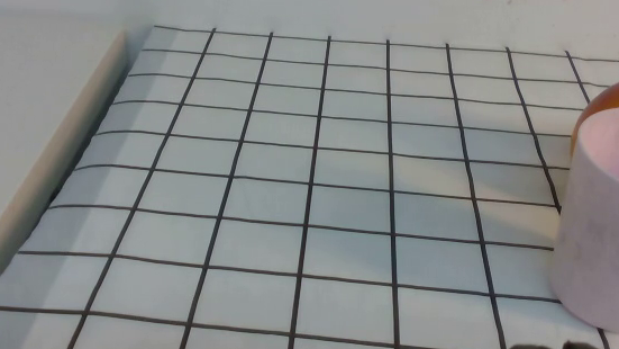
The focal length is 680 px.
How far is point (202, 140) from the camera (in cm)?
43.5
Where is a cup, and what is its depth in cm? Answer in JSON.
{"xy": [607, 223], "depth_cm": 29.5}
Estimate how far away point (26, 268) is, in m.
0.338
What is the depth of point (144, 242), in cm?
35.7
